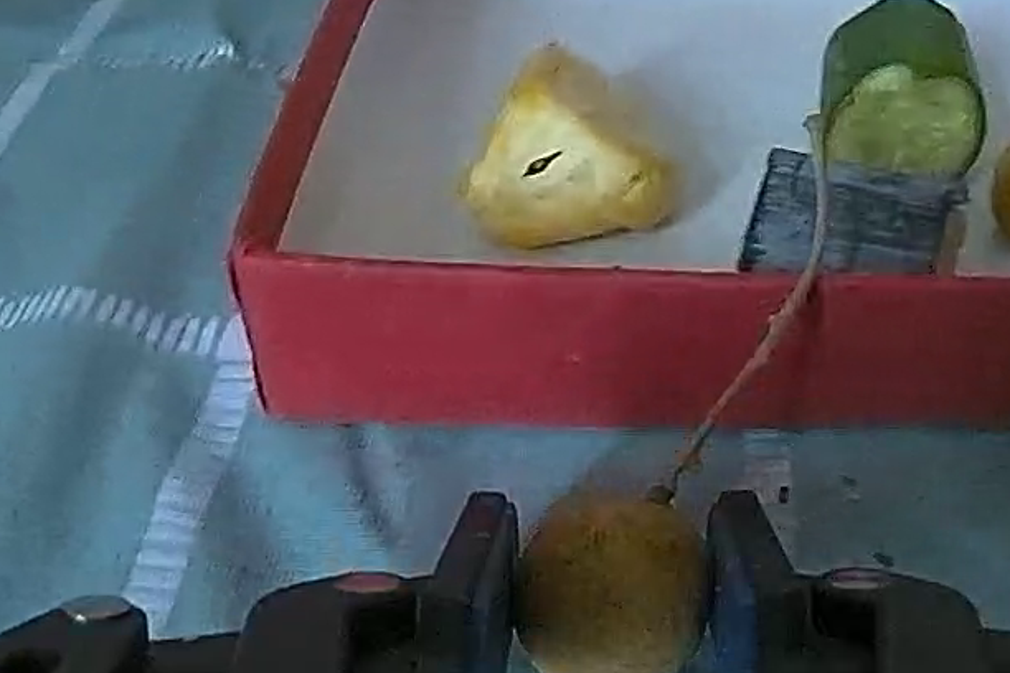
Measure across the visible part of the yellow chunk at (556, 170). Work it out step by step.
Physical size ≈ 3.3 cm
Edges: (481, 232), (622, 117)
Size in pixels = sqrt((622 - 481)^2 + (232 - 117)^2) = 182 px
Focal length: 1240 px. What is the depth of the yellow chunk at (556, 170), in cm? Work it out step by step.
Distance = focal length * physical size / size in pixels = 1240 * 3.3 / 182 = 22.5 cm
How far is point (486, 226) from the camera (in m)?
0.226
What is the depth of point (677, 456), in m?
0.188
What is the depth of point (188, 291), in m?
0.224
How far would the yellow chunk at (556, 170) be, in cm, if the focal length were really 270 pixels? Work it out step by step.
Distance = focal length * physical size / size in pixels = 270 * 3.3 / 182 = 4.9 cm
